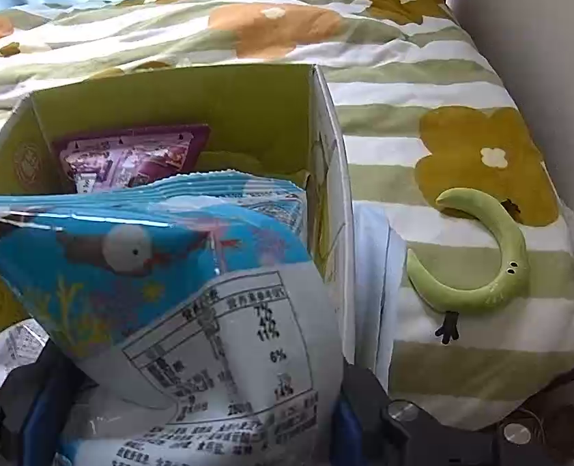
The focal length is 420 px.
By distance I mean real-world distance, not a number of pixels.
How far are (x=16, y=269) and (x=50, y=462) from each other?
0.044 metres

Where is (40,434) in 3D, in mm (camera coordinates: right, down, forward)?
(-48, 43, 68)

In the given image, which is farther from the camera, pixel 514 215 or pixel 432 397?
pixel 514 215

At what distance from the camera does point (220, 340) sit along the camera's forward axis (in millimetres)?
76

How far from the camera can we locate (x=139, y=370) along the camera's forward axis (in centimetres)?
8.0

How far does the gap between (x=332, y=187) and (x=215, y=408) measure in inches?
6.68

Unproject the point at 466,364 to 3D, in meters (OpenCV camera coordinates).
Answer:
(0.218, 0.151, 0.445)

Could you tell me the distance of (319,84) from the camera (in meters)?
0.261

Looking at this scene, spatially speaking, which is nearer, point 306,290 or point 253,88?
point 306,290

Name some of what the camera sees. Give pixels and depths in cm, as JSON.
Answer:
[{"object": "blue-white snack bag", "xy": [188, 337], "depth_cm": 7.8}]

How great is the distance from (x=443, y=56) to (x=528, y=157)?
0.901 feet

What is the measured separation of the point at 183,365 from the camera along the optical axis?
0.078 metres

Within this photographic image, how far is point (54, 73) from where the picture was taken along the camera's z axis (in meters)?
0.775

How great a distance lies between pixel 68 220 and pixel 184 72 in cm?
24.1

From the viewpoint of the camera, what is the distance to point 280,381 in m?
0.079

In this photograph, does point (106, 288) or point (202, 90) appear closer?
point (106, 288)

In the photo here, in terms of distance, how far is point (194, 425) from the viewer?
0.249ft

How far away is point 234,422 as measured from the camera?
0.245 feet
